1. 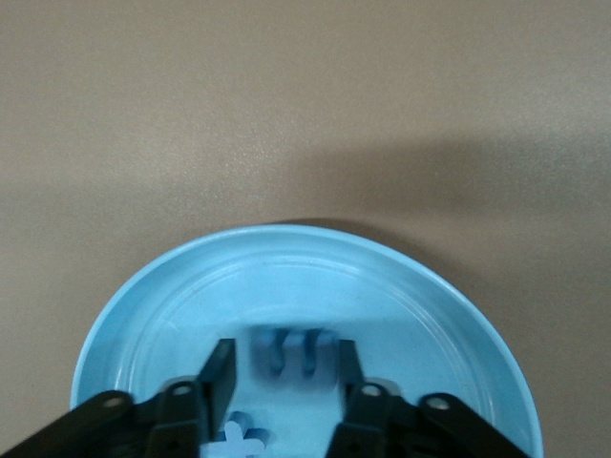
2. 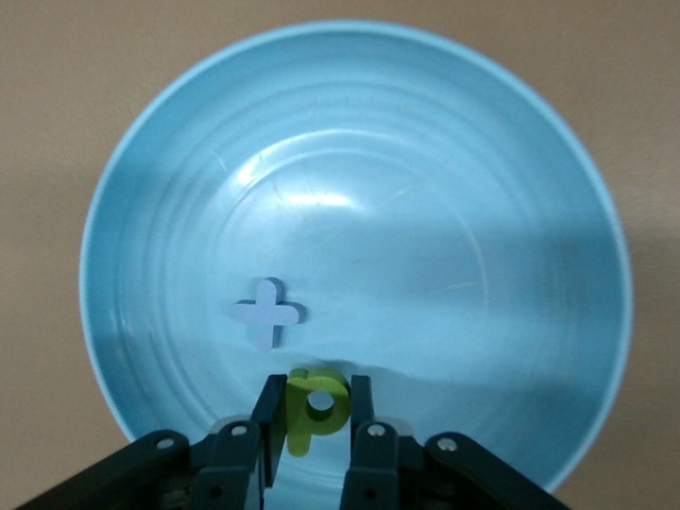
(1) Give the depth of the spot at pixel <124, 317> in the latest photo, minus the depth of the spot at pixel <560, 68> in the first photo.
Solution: 0.029 metres
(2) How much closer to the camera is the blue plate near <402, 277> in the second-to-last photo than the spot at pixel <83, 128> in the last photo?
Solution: 0.034 metres
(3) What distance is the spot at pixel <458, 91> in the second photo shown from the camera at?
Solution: about 0.140 metres
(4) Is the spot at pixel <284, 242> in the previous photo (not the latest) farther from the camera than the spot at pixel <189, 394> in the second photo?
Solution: no
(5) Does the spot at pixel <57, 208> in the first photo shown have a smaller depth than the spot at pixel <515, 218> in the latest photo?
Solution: no
